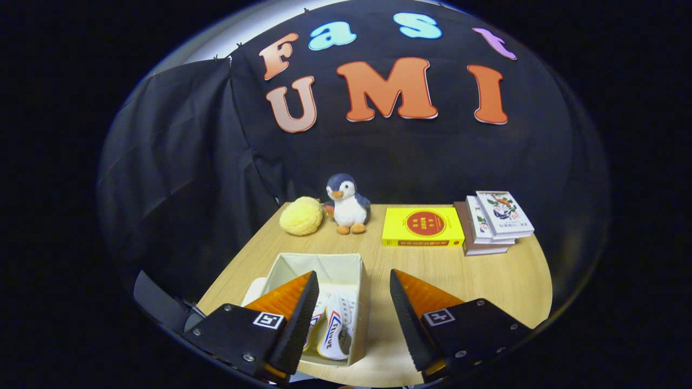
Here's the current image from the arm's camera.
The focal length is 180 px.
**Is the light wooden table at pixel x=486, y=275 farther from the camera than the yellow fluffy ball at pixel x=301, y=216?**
No.

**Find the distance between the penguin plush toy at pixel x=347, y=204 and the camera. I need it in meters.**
About 0.602m.

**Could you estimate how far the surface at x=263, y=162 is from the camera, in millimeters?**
About 1027mm.

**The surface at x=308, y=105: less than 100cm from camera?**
Yes.

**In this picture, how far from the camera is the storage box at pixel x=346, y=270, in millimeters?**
About 352mm.

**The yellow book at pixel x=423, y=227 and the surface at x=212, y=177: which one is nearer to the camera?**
The yellow book at pixel x=423, y=227.

